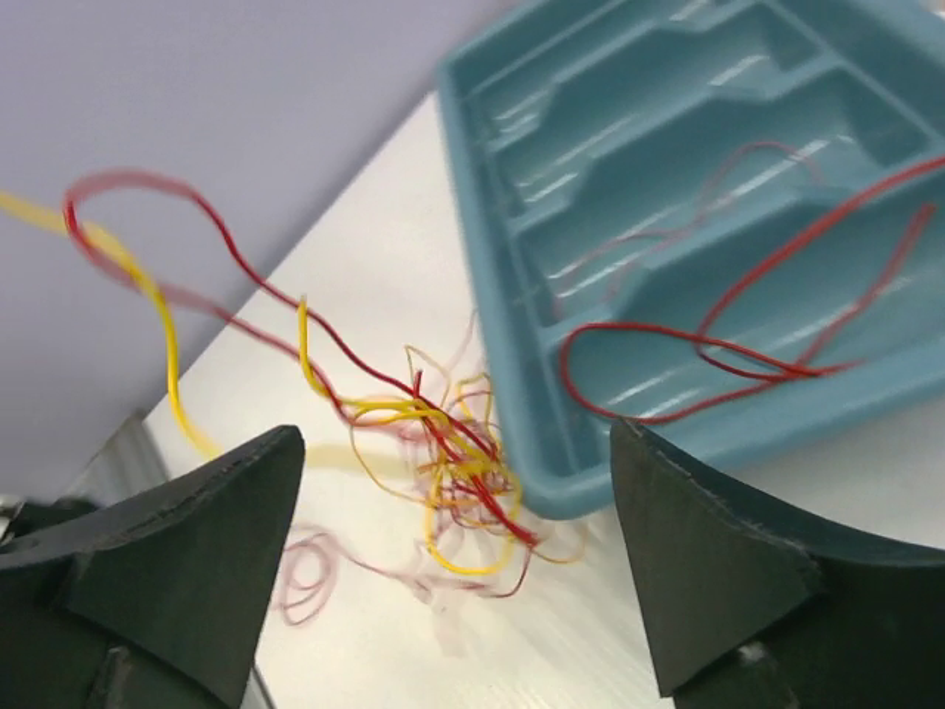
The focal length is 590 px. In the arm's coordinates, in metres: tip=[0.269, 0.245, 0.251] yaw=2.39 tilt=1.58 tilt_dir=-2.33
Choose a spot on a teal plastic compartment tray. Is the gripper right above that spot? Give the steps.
Teal plastic compartment tray: at (592, 111)
Where the gripper would land: (677, 641)
Gap right in the image ≈ 0.038 m, ignoring height (the point only appears left of the landing spot because of the viewpoint)
Gap up in the image ≈ 0.410 m
Image right, in the arm's axes = (cos(yaw), sin(yaw)) = (cos(2.39), sin(2.39)) = (-0.731, 0.683)
Image up, in the arm's axes = (-sin(yaw), cos(yaw)) = (-0.683, -0.731)
Move = gap right * image right + gap up * image up = 0.038 * (-0.731, 0.683) + 0.410 * (-0.683, -0.731) = (-0.308, -0.274) m
Target = tip + move = (0.269, 0.245) + (-0.308, -0.274) = (-0.039, -0.029) m
Length of the move = sqrt((-0.308)^2 + (-0.274)^2) = 0.412 m
Lined up (within 0.02 m)? 0.412 >= 0.02, so no
